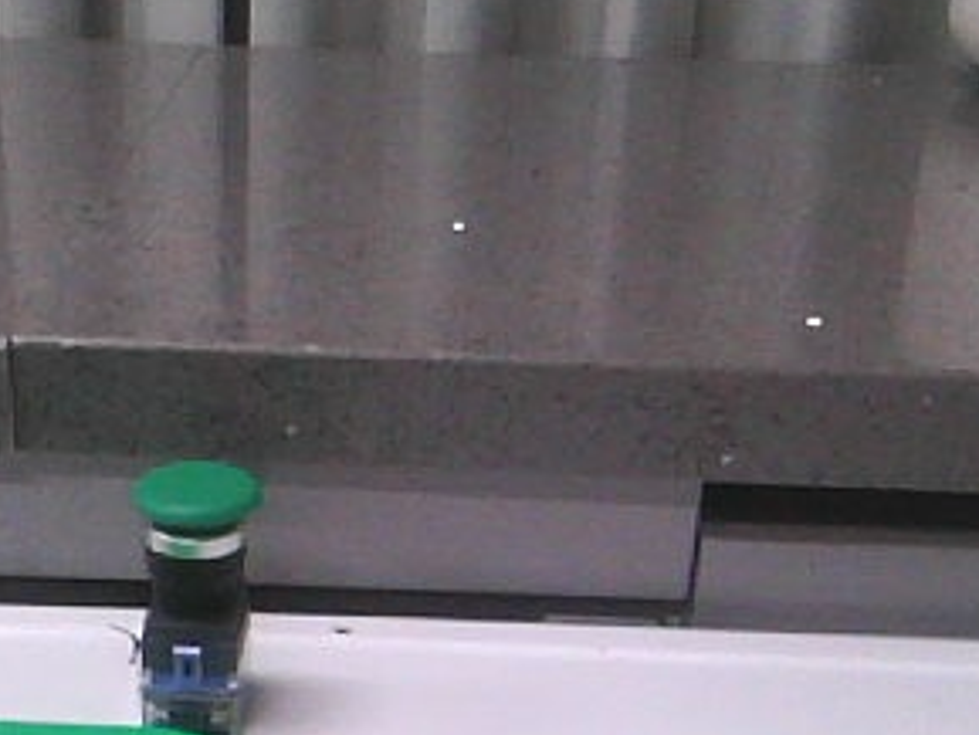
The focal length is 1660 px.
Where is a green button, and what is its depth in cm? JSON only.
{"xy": [198, 499], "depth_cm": 46.5}
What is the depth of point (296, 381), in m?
0.53
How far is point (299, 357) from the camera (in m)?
0.52
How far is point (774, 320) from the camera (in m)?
0.56
